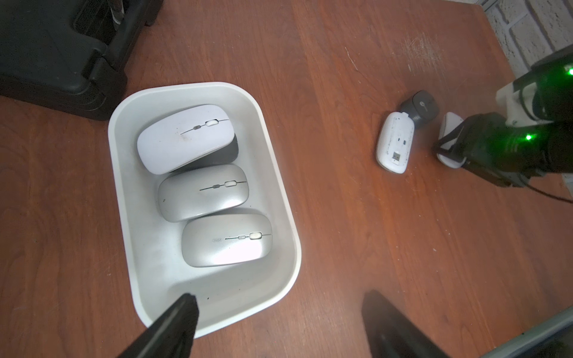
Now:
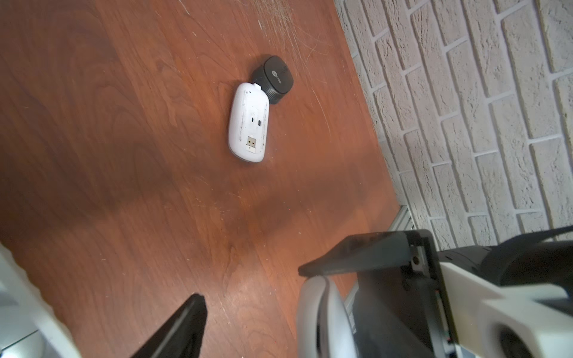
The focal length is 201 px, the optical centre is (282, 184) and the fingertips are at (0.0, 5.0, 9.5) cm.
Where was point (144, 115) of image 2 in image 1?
[325, 133]
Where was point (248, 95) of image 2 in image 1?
[396, 121]
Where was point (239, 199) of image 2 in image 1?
[379, 201]
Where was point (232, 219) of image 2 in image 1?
[372, 215]
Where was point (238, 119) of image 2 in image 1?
[387, 138]
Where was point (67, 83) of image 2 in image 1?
[294, 114]
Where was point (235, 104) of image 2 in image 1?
[385, 127]
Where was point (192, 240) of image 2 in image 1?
[342, 219]
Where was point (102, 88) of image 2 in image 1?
[307, 117]
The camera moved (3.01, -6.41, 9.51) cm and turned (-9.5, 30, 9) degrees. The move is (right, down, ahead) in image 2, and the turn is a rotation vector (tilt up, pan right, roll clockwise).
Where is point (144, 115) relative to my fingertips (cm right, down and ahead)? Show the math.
Same point in image 1: (325, 133)
Lens distortion: small
Corrected for the turn = (325, 133) rotated by (9.5, -30, -9) degrees = (204, 94)
Disparity in x = 204 − 144 = 60 px
Pixels from centre = 204 − 282 = -78 px
Depth = (focal length × move right − pixels from centre × move ahead) / disparity = (201 × 3.01 − (-78) × 9.51) / 60 = (605.01 − (-741.78)) / 60 = 1346.79 / 60 = 22.4 cm
Right of the camera ≈ -15.3 cm
Down from the camera ≈ -7.2 cm
Offset = (right, down, depth) − fingertips = (-15.3, -7.2, 22.4) − (0.0, 5.0, 9.5) = (-15.3, -12.2, 12.9) cm
Between the fingers? no
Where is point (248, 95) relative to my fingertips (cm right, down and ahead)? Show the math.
Same point in image 1: (396, 121)
Lens distortion: small, but non-square pixels can throw off triangulation
Estimated depth ≈ 28.6 cm
Right of the camera ≈ -4.8 cm
Down from the camera ≈ -11.8 cm
Offset = (right, down, depth) − fingertips = (-4.8, -11.8, 28.6) − (0.0, 5.0, 9.5) = (-4.8, -16.8, 19.1) cm
Between the fingers? no
